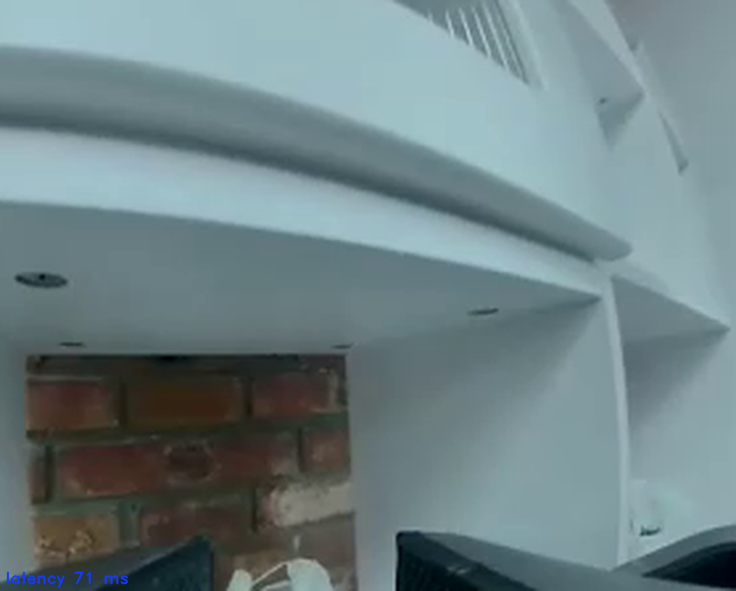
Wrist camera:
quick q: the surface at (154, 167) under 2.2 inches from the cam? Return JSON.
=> {"estimate": false}
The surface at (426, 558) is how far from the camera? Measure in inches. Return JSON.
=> {"estimate_in": 3.0}
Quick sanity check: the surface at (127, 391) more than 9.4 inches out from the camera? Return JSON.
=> {"estimate": true}
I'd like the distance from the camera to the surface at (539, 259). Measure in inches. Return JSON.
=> {"estimate_in": 5.9}
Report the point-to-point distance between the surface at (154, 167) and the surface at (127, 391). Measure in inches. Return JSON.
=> {"estimate_in": 12.4}
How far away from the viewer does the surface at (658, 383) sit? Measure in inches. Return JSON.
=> {"estimate_in": 28.0}
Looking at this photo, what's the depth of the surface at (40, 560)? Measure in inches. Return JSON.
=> {"estimate_in": 8.7}
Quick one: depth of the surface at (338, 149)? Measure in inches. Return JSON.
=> {"estimate_in": 3.6}
